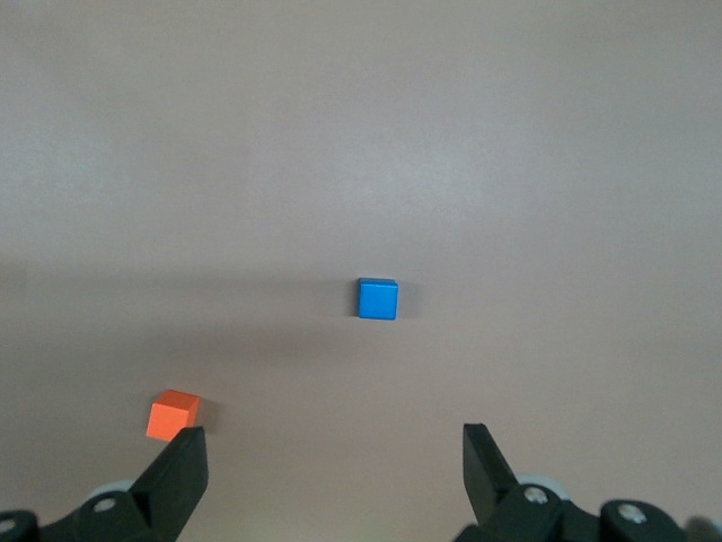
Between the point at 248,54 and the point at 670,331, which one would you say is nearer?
the point at 248,54

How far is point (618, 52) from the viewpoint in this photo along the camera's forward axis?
1.953 feet

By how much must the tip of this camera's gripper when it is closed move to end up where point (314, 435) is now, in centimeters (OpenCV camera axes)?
(-6.3, 18.2, 48.6)

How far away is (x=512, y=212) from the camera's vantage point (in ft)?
2.031

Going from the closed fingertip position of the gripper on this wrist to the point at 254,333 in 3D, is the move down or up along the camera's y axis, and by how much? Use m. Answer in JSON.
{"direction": "down", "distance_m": 0.028}

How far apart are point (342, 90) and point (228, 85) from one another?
153 mm

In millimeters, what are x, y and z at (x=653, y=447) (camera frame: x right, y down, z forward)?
(451, 272, 672)

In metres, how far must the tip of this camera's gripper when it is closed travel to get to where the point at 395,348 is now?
0.479

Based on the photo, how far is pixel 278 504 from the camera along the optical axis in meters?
0.662

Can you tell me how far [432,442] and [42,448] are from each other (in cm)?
57.6

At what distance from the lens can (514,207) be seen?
61.8 centimetres

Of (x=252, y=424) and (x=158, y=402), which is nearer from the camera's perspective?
(x=158, y=402)

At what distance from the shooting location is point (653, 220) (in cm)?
62.8

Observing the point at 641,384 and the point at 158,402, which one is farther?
the point at 641,384

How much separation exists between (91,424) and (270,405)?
262 mm

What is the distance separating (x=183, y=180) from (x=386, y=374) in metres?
0.396

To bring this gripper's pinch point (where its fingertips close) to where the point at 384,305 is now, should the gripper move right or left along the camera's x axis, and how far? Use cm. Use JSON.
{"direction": "right", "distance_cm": 3.8}

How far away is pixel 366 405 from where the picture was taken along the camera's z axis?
0.646 metres

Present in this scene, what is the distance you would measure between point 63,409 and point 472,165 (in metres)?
0.683

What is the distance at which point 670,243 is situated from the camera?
24.91 inches

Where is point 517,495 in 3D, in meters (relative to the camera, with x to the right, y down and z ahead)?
(0.037, 0.054, 0.106)

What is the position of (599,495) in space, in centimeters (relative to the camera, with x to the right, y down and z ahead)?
(37.1, 34.9, 68.0)

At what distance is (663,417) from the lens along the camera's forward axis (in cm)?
66.6

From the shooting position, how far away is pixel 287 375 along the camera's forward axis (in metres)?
0.636

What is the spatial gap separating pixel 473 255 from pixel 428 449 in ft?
0.986
